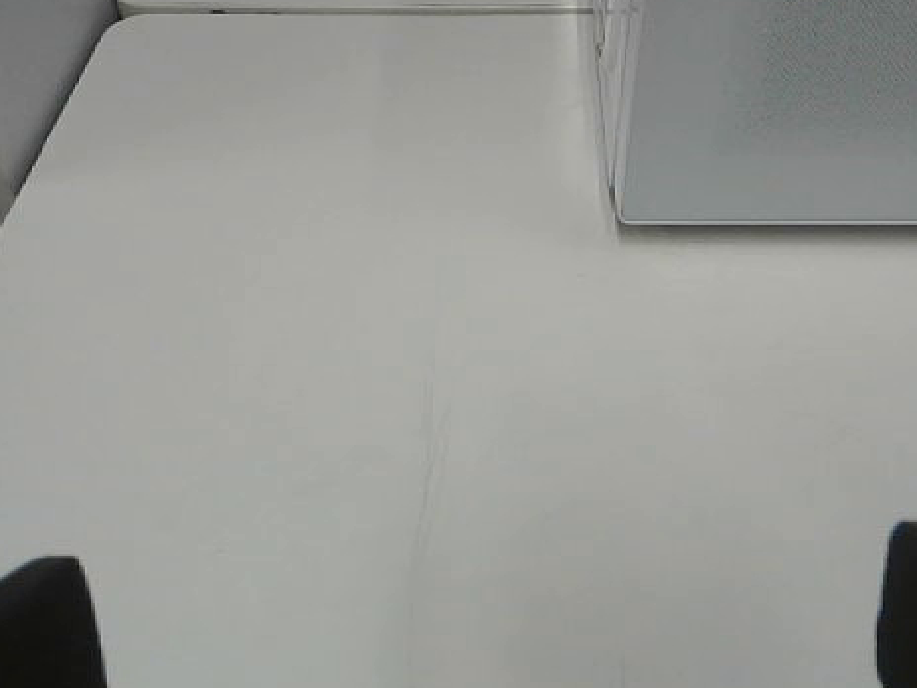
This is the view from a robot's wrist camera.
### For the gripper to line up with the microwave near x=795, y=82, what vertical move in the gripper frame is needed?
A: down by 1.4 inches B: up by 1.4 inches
B

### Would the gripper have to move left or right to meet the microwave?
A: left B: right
B

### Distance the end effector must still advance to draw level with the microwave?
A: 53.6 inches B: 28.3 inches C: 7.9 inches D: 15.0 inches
D

